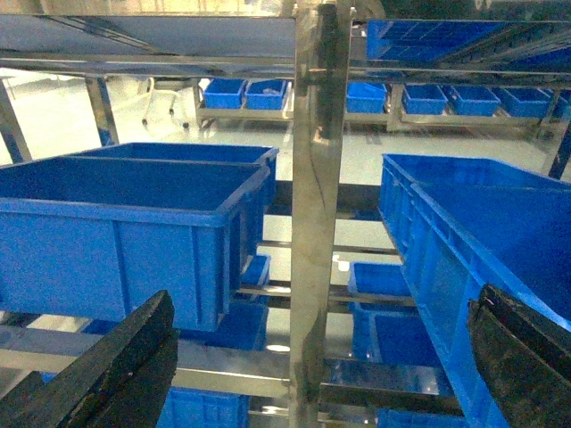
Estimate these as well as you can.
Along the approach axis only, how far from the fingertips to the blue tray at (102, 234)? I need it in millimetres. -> 297 mm.
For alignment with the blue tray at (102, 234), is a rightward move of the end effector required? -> No.
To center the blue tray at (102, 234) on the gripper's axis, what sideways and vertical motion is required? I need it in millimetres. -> 241 mm left and 165 mm down.
